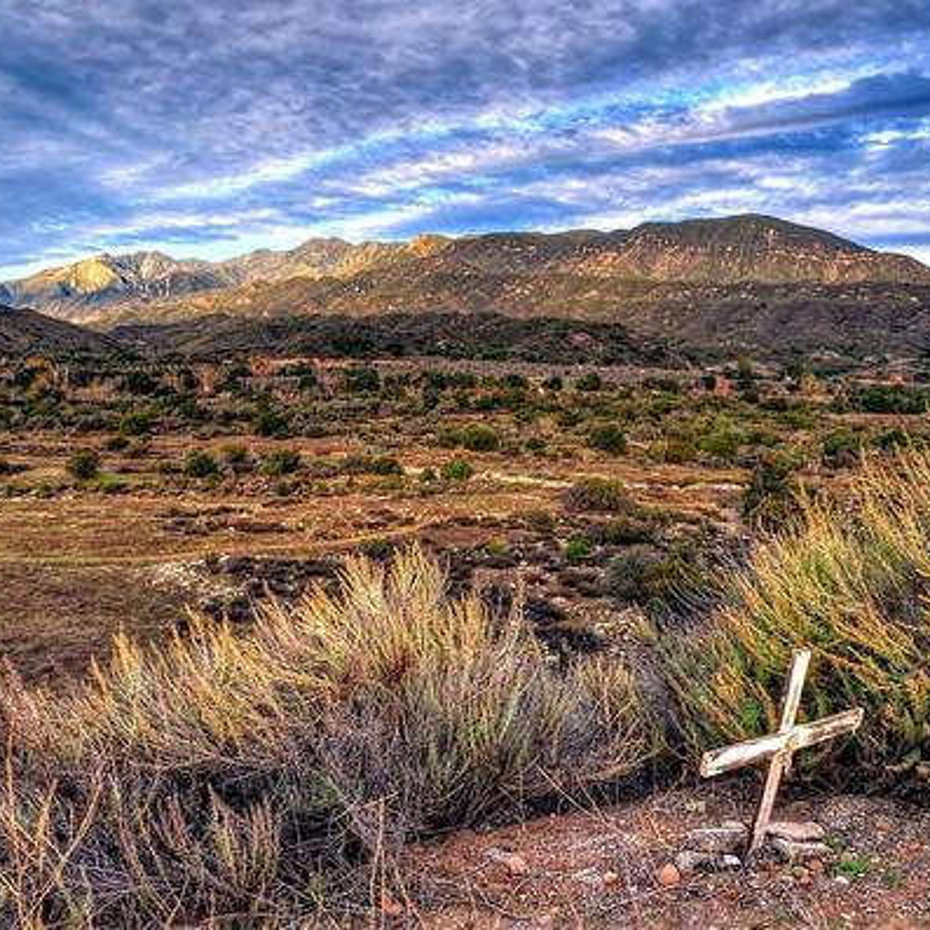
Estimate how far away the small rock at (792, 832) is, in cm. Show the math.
Endpoints: (766, 830), (825, 832)
True size: about 30.4 cm
Size in the image = sqrt((825 - 766)^2 + (832 - 830)^2) = 59 px
Focal length: about 890 px
Depth = focal length * true size / size in the image = 890 * 30.4 / 59 = 458.6 cm
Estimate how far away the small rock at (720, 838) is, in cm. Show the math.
Endpoints: (685, 840), (747, 840)
True size: about 32.2 cm
Size in the image = 747 - 685 = 62 px
Depth = focal length * true size / size in the image = 890 * 32.2 / 62 = 462.2 cm
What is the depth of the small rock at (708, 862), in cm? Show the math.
Endpoints: (675, 860), (740, 860)
True size: about 32.3 cm
Size in the image = 740 - 675 = 65 px
Depth = focal length * true size / size in the image = 890 * 32.3 / 65 = 442.3 cm
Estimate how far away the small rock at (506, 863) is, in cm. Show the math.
Endpoints: (488, 848), (525, 874)
True size: about 23.7 cm
Size in the image = sqrt((525 - 488)^2 + (874 - 848)^2) = 45 px
Depth = focal length * true size / size in the image = 890 * 23.7 / 45 = 468.7 cm
